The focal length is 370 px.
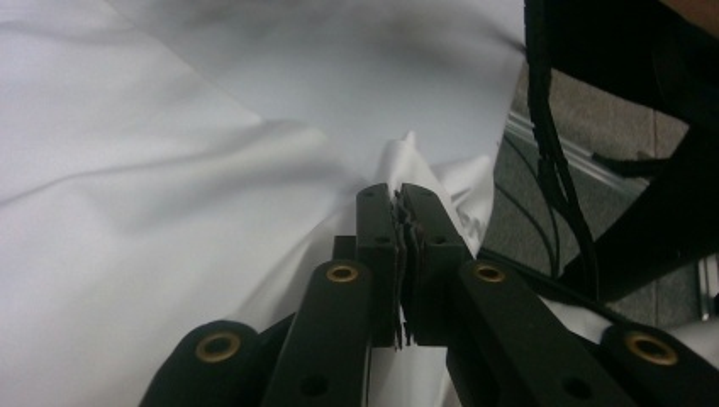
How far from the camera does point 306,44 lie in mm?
191

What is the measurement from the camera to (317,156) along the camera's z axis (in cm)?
15.9

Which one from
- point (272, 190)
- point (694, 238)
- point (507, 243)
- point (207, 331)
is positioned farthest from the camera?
point (507, 243)

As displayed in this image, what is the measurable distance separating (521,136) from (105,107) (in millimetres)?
1145

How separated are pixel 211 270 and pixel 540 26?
23.4 cm

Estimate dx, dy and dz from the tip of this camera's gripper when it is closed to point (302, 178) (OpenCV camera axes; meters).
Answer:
(-0.033, -0.018, 0.038)

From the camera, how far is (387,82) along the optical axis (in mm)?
192

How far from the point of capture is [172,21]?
0.18 m

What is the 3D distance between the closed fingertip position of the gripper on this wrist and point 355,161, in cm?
5.7

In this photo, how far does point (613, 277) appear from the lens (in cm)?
33.9

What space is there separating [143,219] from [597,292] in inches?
15.07

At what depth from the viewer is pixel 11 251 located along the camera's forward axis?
111mm

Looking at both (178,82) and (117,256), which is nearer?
(117,256)

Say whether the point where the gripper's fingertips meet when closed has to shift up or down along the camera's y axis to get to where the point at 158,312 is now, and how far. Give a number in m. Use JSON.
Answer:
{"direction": "down", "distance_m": 0.026}

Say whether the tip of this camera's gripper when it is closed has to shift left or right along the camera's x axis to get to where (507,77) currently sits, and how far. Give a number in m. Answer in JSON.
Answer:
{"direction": "right", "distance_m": 0.078}

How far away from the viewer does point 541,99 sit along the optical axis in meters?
0.24

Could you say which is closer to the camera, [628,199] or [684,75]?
[684,75]

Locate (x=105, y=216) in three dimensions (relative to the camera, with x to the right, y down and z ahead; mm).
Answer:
(-85, 4, 122)

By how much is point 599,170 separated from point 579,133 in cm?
14.4

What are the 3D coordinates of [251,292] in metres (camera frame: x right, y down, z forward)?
(-0.036, 0.030, 0.123)

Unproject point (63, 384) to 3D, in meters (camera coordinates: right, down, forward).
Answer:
(-0.081, 0.049, 0.100)

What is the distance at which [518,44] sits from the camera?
23.4 centimetres

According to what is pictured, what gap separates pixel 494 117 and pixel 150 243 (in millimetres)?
172

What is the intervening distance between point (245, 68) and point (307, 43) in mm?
39

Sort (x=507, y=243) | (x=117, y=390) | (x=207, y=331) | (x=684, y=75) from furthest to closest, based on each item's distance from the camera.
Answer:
(x=507, y=243) > (x=684, y=75) > (x=117, y=390) > (x=207, y=331)

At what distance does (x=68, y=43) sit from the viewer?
15.7 cm

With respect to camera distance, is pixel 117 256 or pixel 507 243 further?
pixel 507 243
